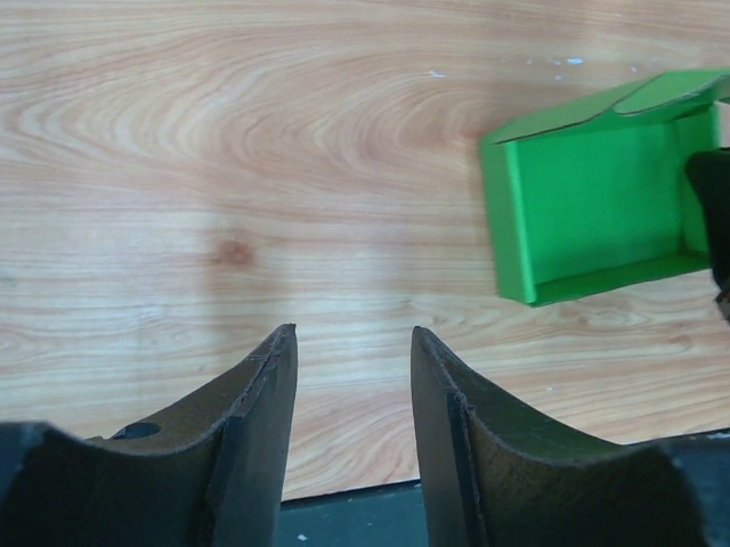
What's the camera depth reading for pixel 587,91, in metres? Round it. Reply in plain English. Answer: 0.26m, roughly.
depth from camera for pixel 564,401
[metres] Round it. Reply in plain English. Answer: Depth: 0.27m.
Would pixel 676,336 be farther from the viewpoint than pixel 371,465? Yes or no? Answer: yes
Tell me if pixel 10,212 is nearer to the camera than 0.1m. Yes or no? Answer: no
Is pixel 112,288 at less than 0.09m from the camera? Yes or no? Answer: no
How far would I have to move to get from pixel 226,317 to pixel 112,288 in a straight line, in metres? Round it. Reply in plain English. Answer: My estimate is 0.05m.
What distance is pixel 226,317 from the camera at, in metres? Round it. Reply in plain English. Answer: Estimated at 0.21m.
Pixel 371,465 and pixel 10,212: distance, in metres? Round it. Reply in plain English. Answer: Just about 0.19m.
